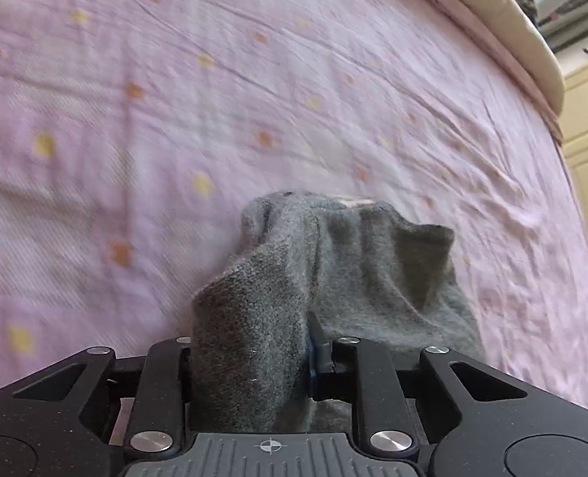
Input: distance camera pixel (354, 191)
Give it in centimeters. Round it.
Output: Looks like 28 cm.
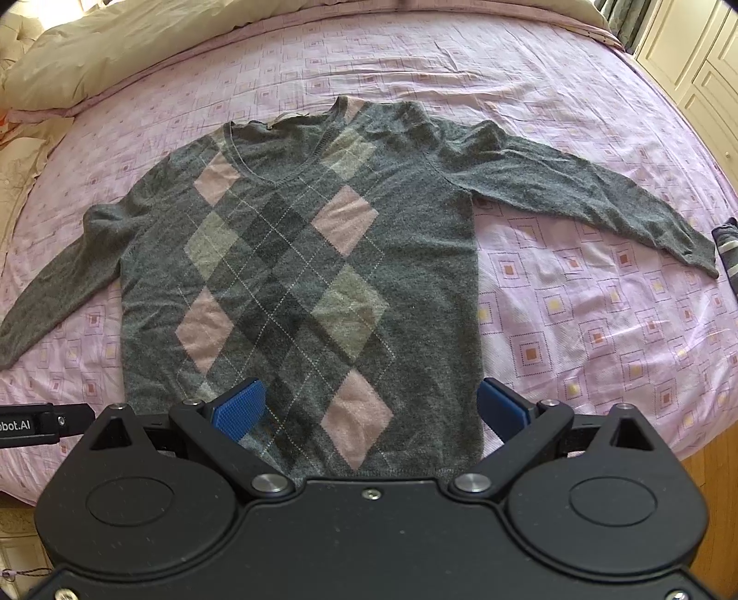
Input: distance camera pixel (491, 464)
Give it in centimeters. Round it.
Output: Looks like 6 cm.
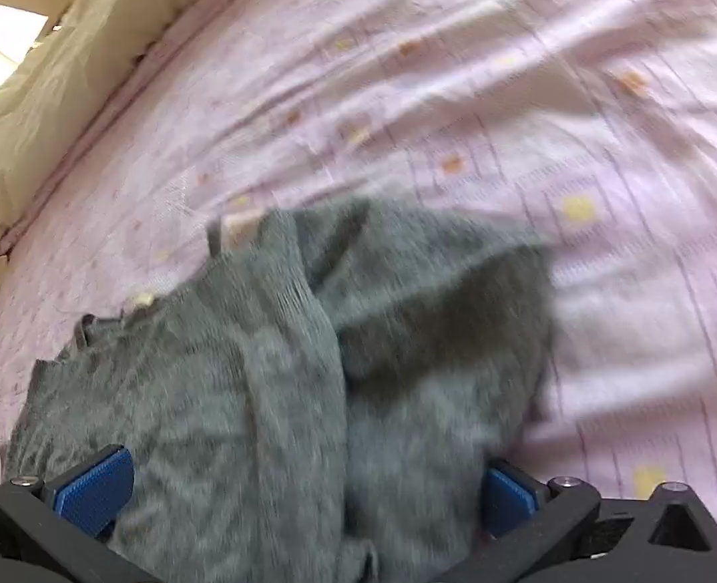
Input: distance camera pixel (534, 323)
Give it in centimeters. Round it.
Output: Looks like 13 cm.
